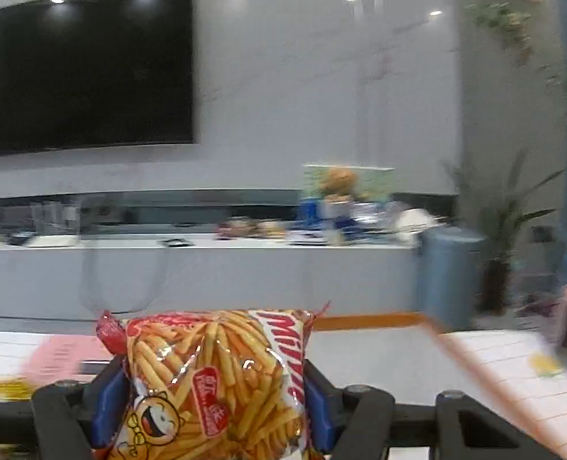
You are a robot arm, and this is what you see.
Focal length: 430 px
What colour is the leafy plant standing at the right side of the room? Dark green
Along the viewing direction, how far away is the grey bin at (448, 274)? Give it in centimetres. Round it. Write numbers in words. one hundred forty-nine centimetres
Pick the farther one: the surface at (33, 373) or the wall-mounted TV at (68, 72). the wall-mounted TV at (68, 72)
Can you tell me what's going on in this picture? A gripper holds a shiny snack bag printed with fries in a living room, with a long low cabinet, a large dark screen and a potted plant blurred behind it.
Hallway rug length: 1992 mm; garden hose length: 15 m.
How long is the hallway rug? 1992 mm
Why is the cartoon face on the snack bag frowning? It isn't frowning; the cartoon face has a big open-mouthed smile.
